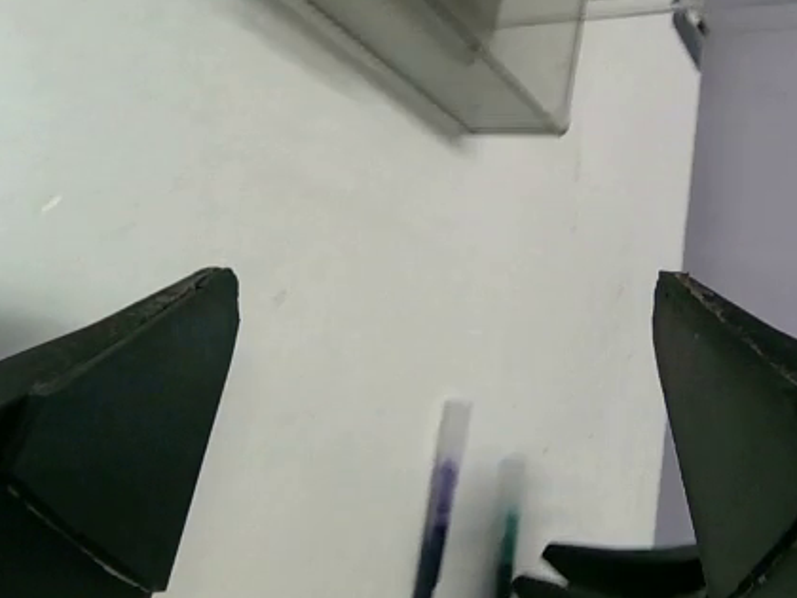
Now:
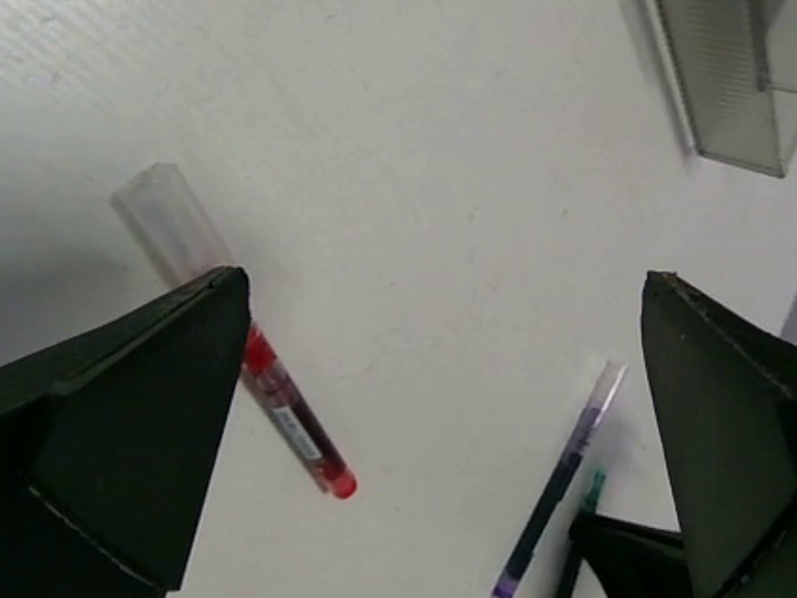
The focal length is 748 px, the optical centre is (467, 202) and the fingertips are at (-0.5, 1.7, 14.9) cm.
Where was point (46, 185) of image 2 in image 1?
out of view
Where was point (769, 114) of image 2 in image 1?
[505, 79]
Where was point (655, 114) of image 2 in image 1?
[380, 118]
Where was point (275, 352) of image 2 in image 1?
out of view
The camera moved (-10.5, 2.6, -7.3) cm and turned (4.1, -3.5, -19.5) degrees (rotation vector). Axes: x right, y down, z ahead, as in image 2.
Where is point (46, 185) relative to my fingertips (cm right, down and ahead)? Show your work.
Match in image 1: out of view, so can't triangulate
Depth by eye ≈ 15.7 cm
Right of the camera = (x − centre x) × depth ÷ focal length = (46 − 467) × 15.7 ÷ 748 = -8.8 cm
Down from the camera = (y − centre y) × depth ÷ focal length = (185 − 202) × 15.7 ÷ 748 = -0.4 cm
Offset = (right, down, depth) − fingertips = (-8.8, -0.4, 15.7) − (-0.5, 1.7, 14.9) = (-8.3, -2.1, 0.8) cm
Would the fingertips close on that exact spot? no
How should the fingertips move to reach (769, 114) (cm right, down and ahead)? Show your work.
Match in image 1: (505, 79)
Lens distortion: small
With the camera's turn undone = (505, 79) rotated by (-4.1, 3.5, 19.5) degrees = (580, 159)
Shift in x = 580 − 769 = -189 px
Pixels from centre = 580 − 467 = 113 px
Depth = (focal length × move right − pixels from centre × move ahead) ÷ shift = (748 × (-10.5) − 113 × (-7.3)) ÷ (-189) = (-7854 − (-824.9)) ÷ (-189) = -7029.1 ÷ (-189) = 37.2 cm
Right of the camera = (x − centre x) × depth ÷ focal length = (769 − 467) × 37.2 ÷ 748 = 15.0 cm
Down from the camera = (y − centre y) × depth ÷ focal length = (114 − 202) × 37.2 ÷ 748 = -4.4 cm
Offset = (right, down, depth) − fingertips = (15.0, -4.4, 37.2) − (-0.5, 1.7, 14.9) = (15.5, -6.1, 22.3) cm
Would the fingertips close on that exact spot? no
